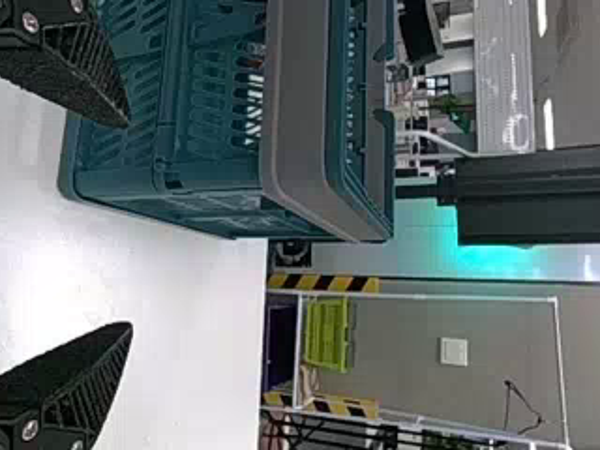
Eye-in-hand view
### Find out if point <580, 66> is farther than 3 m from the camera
Yes.

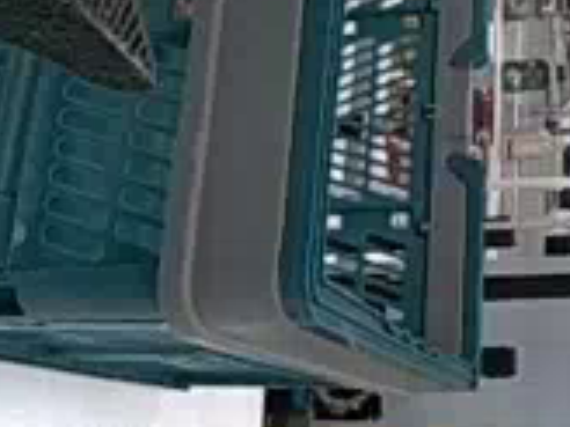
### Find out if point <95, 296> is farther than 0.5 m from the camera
No.

